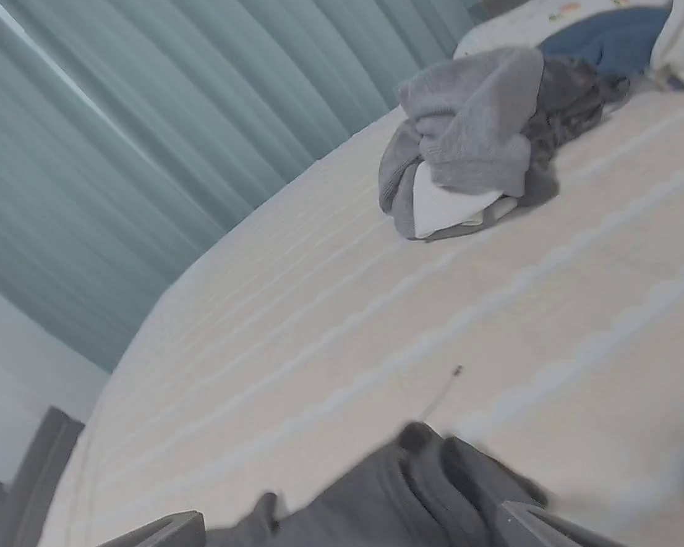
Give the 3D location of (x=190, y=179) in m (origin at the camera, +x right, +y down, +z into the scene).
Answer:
(-0.720, -0.478, 1.491)

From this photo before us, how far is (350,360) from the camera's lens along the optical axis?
265 mm

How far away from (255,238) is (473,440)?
810 millimetres

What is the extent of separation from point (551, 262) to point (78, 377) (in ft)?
9.131

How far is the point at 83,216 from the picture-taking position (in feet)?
4.943

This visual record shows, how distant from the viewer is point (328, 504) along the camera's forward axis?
0.147 m

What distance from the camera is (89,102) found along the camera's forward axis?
1.228 m

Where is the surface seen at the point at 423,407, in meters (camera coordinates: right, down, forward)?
(0.053, 0.083, 0.187)

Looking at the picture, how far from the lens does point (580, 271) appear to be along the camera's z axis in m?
0.190

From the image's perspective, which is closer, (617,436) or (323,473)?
(617,436)

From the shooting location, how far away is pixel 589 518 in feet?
0.292

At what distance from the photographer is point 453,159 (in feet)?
0.861

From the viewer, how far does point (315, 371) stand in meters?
0.282

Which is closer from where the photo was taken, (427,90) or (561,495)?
(561,495)

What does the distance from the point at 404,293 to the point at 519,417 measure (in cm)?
15.7

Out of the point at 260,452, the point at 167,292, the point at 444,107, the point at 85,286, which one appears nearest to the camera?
the point at 260,452

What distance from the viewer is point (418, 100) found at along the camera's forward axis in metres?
0.329

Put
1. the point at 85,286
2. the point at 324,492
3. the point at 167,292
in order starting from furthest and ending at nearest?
the point at 85,286 → the point at 167,292 → the point at 324,492

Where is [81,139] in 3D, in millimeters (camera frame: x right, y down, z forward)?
(-1249, -730, 1308)

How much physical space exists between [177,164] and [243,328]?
1323mm

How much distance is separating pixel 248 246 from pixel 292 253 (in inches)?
12.88

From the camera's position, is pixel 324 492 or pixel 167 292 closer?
pixel 324 492

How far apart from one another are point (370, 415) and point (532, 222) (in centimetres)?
20.8
